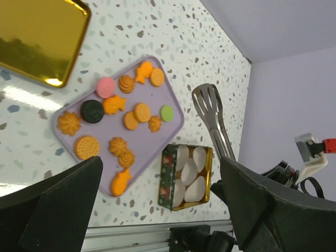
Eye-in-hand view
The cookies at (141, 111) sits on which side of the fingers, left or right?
left
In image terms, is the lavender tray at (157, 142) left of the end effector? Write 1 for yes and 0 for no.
1
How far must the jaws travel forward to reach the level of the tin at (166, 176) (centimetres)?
18.0
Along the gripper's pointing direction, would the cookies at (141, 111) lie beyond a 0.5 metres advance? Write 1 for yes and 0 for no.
0
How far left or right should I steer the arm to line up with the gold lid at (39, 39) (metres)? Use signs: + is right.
-0.211
